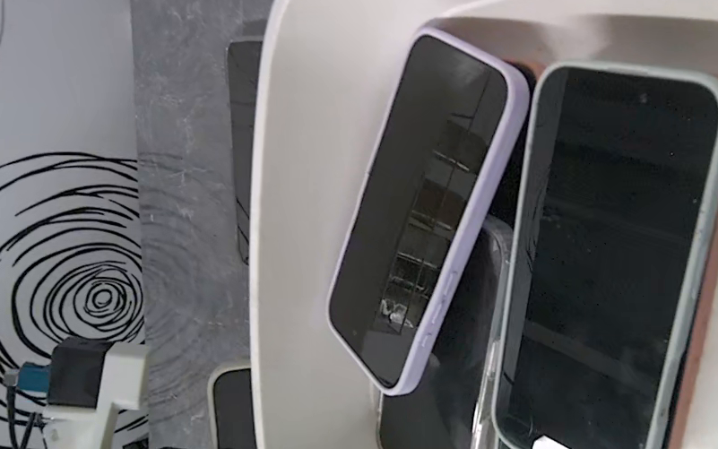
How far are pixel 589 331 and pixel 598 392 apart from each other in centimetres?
2.3

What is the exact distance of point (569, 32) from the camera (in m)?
0.238

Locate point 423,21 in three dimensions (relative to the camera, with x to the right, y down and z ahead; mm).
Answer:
(32, -84, 285)

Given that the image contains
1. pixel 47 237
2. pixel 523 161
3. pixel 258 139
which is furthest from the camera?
pixel 47 237

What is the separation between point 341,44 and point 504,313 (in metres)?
0.140

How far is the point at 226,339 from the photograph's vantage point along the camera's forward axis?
1.806 ft

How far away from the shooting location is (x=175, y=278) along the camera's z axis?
626 mm

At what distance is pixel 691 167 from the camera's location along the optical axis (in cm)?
17.9

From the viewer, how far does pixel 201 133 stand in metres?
0.546

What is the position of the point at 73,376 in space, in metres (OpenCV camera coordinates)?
(-0.147, 0.079, 0.358)

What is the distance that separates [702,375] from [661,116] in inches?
3.73

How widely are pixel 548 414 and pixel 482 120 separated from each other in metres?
0.117

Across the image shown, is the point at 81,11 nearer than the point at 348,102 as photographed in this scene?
No

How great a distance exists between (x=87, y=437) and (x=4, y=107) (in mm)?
409

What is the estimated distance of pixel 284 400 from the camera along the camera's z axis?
0.333 m

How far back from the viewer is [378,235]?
30.1 centimetres

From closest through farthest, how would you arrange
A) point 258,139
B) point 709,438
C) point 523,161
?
1. point 709,438
2. point 523,161
3. point 258,139

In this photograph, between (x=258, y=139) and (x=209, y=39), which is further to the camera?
(x=209, y=39)

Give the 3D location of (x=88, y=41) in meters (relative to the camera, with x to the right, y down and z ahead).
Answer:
(-0.248, -0.159, 0.679)

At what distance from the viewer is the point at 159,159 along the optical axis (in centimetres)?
62.0

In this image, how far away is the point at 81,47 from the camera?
2.223 ft

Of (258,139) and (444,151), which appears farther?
(258,139)

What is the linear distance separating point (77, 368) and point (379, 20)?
0.235 m
